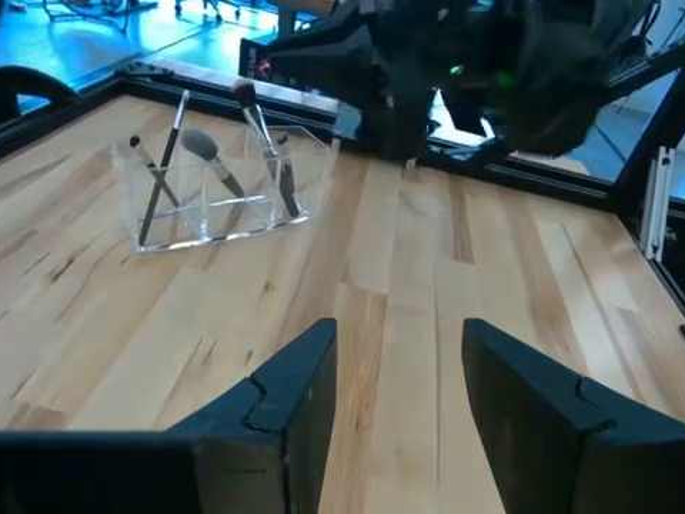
Along the viewing direction, how far away is the spot at 570,20 (centimeters)?
=> 27.6 cm
Work out how far the spot at 662,410 is from the camera's viewpoint. (Unit: centimeters)
=> 36.3 cm
what's the real distance the spot at 294,383 to the spot at 4,160
(Unit: centimeters)
=> 53.5 cm
The spot at 387,113 is how far from the spot at 570,20 (centimeters)?
=> 12.4 cm
What distance is the spot at 294,383 from the camera at (centimeters)?
=> 7.3 cm
is the spot at 113,26 behind the spot at 4,160 depth-wise
Answer yes or no.
=> yes
